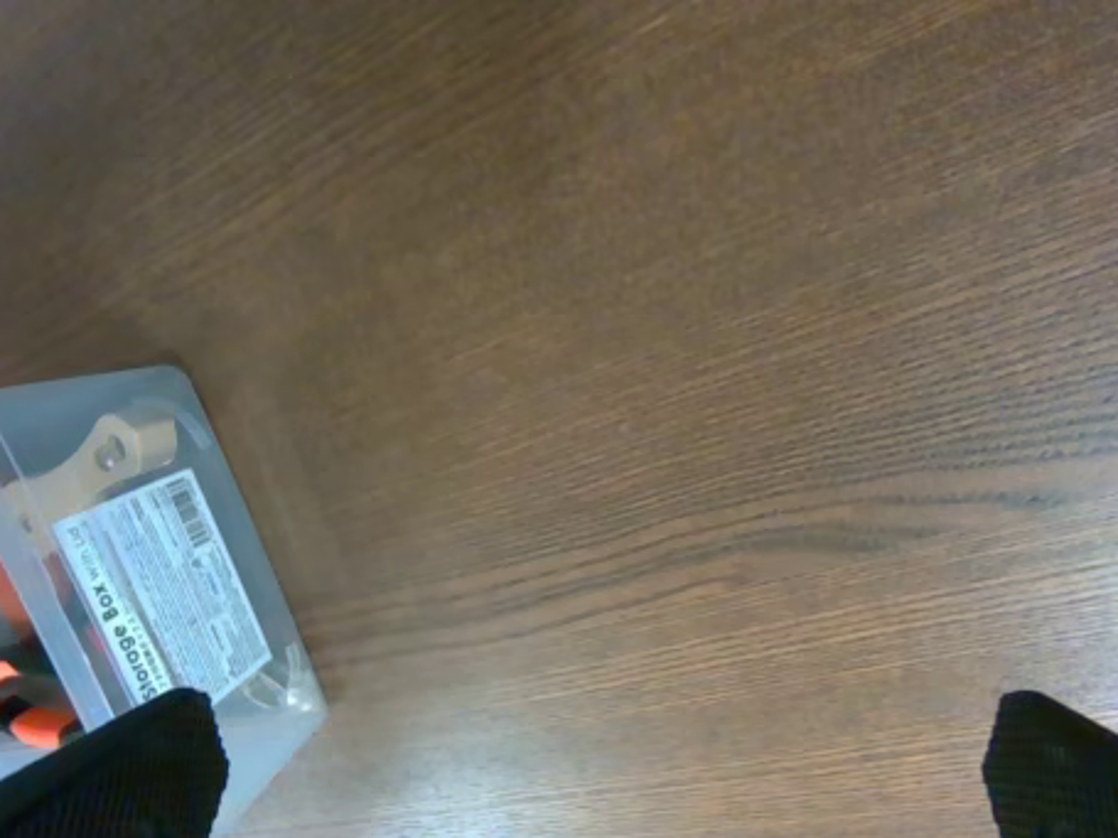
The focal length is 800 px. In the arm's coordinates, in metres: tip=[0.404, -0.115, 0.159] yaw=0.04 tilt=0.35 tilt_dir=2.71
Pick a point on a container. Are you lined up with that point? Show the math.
Container: at (92, 556)
Spot straight below the gripper: (767, 414)
Gap right in the picture ≈ -0.201 m
Gap up in the picture ≈ -0.046 m
Picture right, in the arm's axes = (cos(yaw), sin(yaw)) = (cos(0.04), sin(0.04)) = (0.999, 0.040)
Picture up, in the arm's axes = (-sin(yaw), cos(yaw)) = (-0.040, 0.999)
Move = gap right × picture right + gap up × picture up = -0.201 × (0.999, 0.040) + (-0.046) × (-0.040, 0.999) = (-0.199, -0.054) m
Goal = tip + move = (0.404, -0.115) + (-0.199, -0.054) = (0.205, -0.169) m
Length of the move = √((-0.199)² + (-0.054)²) = 0.206 m
Lined up (within 0.02 m)? 0.206 ≥ 0.02, so no
